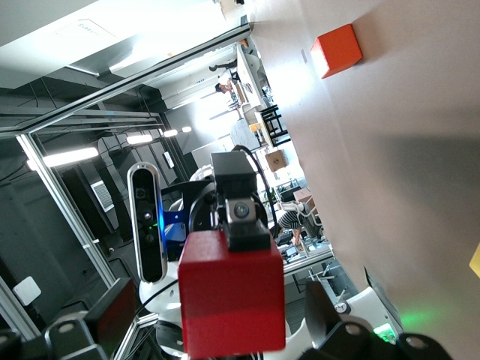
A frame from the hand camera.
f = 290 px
Lining up with the red block at pixel <232, 300> — what's the left/right and up/down move for the gripper? [centimeters] Count right and down as positive.
0.6, 1.2
